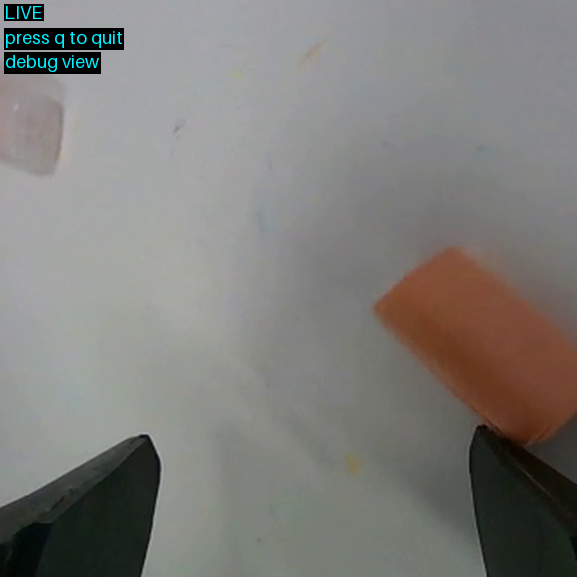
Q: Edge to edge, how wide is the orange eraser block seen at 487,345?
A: 2.5 cm
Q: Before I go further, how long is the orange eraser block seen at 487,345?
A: 4.4 cm
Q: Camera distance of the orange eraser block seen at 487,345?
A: 13.8 cm
